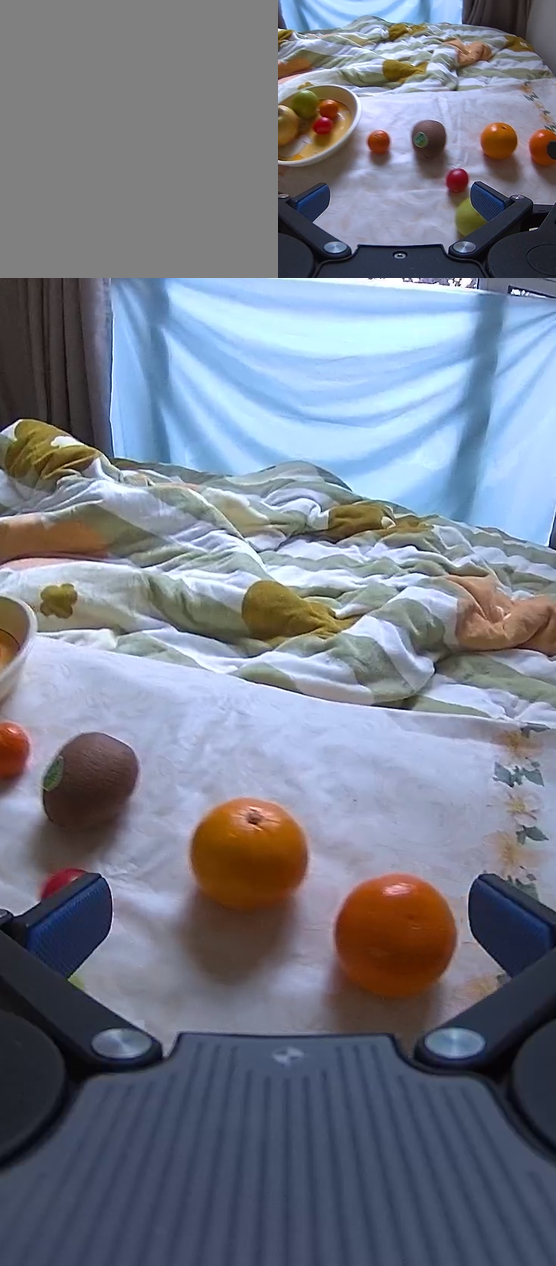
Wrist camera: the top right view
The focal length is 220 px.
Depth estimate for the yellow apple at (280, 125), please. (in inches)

Roughly 12.2 inches from the viewpoint.

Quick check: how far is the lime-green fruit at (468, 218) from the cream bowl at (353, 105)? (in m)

My estimate is 0.268 metres.

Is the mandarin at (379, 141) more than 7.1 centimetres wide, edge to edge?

no

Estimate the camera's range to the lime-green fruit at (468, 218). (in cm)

21.0 centimetres from the camera.

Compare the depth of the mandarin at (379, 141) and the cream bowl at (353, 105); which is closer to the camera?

The mandarin is nearer the lens.

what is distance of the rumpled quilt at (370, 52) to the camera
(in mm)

I'd say 857 millimetres.

